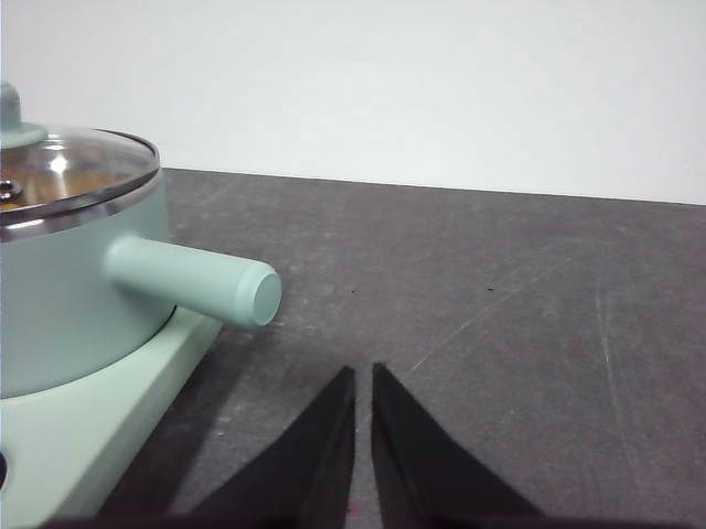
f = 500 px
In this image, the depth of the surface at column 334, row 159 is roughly 72.9 cm.
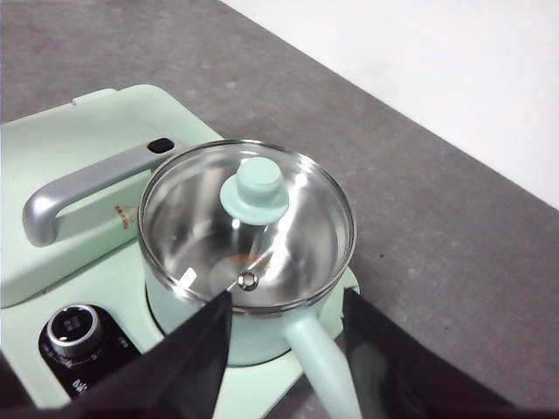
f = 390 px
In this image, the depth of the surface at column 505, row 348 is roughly 42.1 cm.
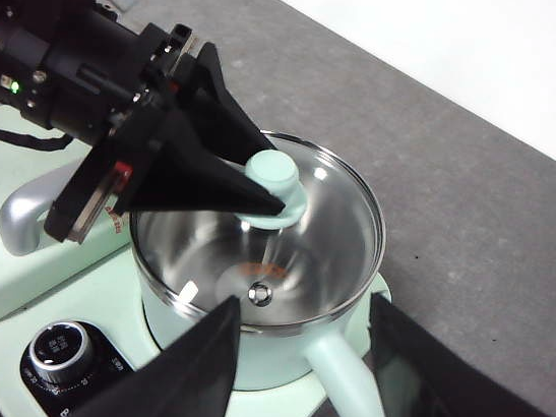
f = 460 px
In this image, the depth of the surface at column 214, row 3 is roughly 76.7 cm.
